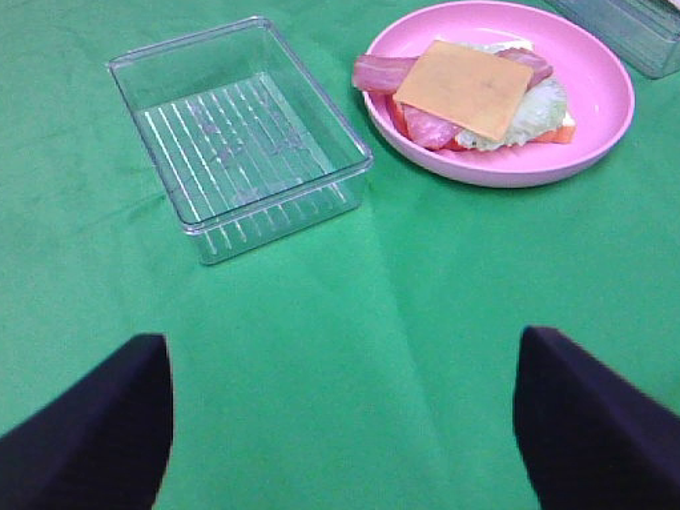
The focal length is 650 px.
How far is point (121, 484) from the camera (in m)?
0.10
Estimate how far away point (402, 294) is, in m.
0.42
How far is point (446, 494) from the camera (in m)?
0.34
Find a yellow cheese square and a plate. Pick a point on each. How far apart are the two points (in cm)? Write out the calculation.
Yellow cheese square: at (457, 83), depth ≈ 49.4 cm
Plate: at (596, 80), depth ≈ 53.8 cm
Gap in the image plane ≈ 12.1 cm
Depth gap = 53.8 − 49.4 = 4.4 cm
Total distance = √(gap in the image plane² + depth gap²) = √(12.1² + 4.4²) = 12.9 cm
